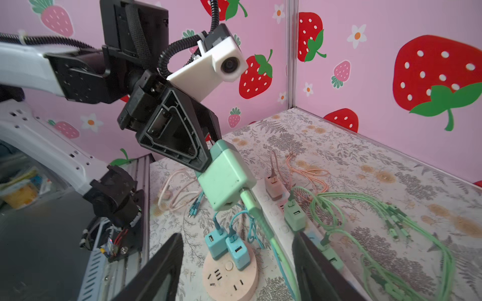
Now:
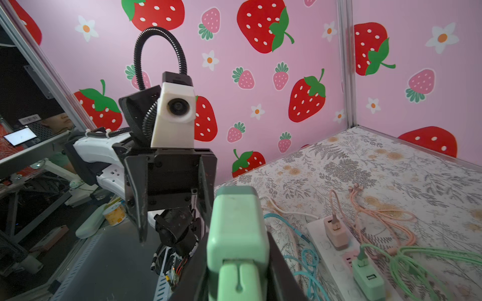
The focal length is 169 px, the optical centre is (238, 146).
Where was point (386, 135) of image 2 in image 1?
[315, 115]
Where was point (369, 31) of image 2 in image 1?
[310, 20]
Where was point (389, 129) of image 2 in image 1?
[318, 110]
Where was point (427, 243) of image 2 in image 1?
[334, 190]
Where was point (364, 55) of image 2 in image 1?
[304, 42]
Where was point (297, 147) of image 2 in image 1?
[245, 123]
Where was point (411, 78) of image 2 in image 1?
[335, 67]
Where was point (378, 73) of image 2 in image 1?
[314, 60]
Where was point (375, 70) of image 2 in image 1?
[311, 58]
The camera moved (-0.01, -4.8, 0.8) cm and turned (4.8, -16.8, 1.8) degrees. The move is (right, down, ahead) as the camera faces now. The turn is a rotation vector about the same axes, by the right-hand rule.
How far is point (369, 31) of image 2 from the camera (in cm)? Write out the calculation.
Same point in image 1: (310, 20)
Lens distortion: small, but non-square pixels can throw off triangulation
Depth by eye ≈ 58.0 cm
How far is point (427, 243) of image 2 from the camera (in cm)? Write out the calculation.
Same point in image 1: (334, 190)
Lens distortion: small, but non-square pixels can throw off triangulation
Depth by eye ≈ 32.5 cm
